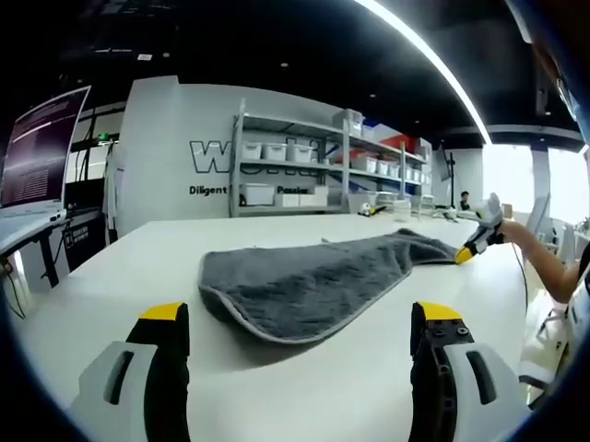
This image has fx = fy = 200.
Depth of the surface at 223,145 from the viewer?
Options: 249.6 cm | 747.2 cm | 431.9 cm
249.6 cm
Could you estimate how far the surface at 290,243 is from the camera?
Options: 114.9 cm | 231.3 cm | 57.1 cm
57.1 cm
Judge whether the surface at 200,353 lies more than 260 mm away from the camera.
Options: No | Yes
No
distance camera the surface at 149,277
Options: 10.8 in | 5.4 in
10.8 in
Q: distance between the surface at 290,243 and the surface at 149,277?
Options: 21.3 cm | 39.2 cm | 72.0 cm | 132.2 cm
39.2 cm
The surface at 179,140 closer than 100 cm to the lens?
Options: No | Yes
No
